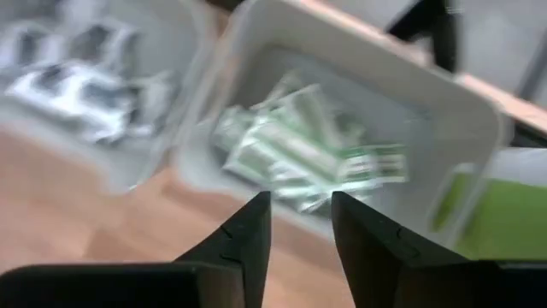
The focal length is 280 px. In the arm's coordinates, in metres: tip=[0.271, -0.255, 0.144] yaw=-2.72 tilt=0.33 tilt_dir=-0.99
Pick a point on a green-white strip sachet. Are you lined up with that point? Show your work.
Green-white strip sachet: at (390, 152)
Where the gripper would land: (299, 172)
Error right in the picture: about 0.081 m
Error up in the picture: about 0.014 m
Picture right, in the arm's axes = (cos(yaw), sin(yaw)) = (cos(-2.72), sin(-2.72)) = (-0.912, -0.409)
Picture up, in the arm's axes = (-sin(yaw), cos(yaw)) = (0.409, -0.912)
Move = error right * picture right + error up * picture up = 0.081 * (-0.912, -0.409) + 0.014 * (0.409, -0.912) = (-0.068, -0.046) m
Goal = tip + move = (0.271, -0.255) + (-0.068, -0.046) = (0.203, -0.301) m
Length of the move = sqrt((-0.068)^2 + (-0.046)^2) = 0.082 m
Lined up (within 0.02 m)? 0.082 >= 0.02, so no
